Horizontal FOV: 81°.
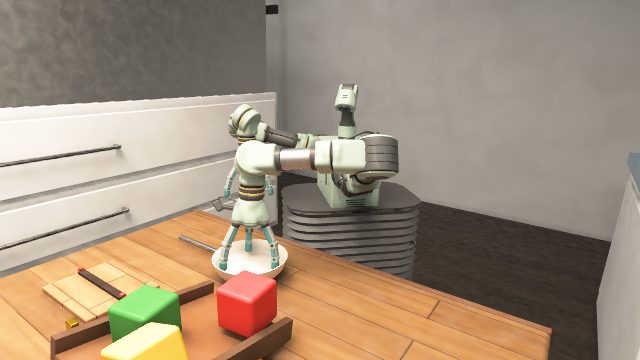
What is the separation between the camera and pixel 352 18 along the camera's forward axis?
3.884 m

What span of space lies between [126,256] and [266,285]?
54.3 centimetres

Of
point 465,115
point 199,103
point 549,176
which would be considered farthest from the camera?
point 465,115

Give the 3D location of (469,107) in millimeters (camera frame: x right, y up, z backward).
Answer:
(1357, 658, -3439)

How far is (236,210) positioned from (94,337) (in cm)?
35.5

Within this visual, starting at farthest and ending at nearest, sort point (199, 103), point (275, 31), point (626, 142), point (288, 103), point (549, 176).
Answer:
point (288, 103) > point (275, 31) > point (549, 176) > point (626, 142) > point (199, 103)

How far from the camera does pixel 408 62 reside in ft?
12.009

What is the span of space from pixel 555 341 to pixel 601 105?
195.8cm

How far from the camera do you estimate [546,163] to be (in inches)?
125.72

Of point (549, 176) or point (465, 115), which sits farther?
point (465, 115)

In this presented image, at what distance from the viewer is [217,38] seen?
2.422 metres

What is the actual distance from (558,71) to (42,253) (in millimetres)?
3622

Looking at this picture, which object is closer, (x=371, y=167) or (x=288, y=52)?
(x=371, y=167)

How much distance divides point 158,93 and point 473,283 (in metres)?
2.232

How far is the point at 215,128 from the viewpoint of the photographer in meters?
2.476

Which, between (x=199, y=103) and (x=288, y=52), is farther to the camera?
(x=288, y=52)

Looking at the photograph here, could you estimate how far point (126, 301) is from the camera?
2.008 ft

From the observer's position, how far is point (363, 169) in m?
0.796

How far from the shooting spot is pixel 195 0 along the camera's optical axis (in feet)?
7.357

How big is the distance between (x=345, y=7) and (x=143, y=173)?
9.121 ft

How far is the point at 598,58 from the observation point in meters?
2.847

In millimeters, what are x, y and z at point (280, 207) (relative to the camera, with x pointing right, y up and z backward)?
(-378, -263, -3629)

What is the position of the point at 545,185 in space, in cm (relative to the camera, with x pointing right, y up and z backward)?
(192.5, -4.7, -323.4)
